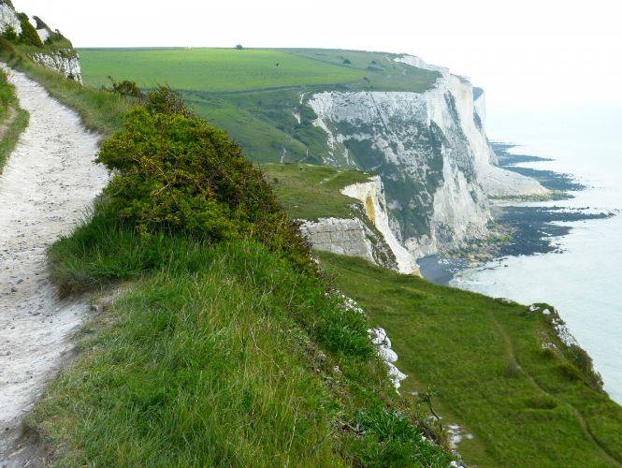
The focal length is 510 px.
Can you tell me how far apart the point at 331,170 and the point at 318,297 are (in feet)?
192

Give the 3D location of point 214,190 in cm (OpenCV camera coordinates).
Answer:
(-198, -89, 1053)

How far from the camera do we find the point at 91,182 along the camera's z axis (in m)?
16.4

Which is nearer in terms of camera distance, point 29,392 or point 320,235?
point 29,392

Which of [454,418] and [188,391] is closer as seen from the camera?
[188,391]

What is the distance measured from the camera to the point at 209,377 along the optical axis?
5617mm

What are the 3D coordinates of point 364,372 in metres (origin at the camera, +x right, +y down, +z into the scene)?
(0.97, 2.51, 9.32)

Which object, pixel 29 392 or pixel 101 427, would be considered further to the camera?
pixel 29 392

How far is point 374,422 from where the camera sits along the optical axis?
7.12 metres

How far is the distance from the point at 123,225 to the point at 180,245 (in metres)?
1.31

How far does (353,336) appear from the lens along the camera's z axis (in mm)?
9742

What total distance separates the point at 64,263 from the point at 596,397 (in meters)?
26.1

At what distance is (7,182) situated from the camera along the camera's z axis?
618 inches

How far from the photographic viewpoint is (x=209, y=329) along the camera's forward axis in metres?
6.49

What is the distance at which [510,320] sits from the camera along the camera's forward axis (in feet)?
109

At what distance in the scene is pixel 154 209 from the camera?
902 centimetres

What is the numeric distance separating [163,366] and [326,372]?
307 centimetres

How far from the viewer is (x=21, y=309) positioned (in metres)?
8.48

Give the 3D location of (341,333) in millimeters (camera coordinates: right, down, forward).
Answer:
(580, 1872, 9641)

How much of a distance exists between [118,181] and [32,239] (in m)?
3.60

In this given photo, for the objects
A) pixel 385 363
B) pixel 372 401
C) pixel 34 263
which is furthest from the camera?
pixel 385 363

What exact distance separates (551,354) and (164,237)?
26.4m

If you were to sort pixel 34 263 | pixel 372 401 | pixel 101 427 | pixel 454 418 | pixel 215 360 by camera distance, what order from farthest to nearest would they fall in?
pixel 454 418, pixel 34 263, pixel 372 401, pixel 215 360, pixel 101 427
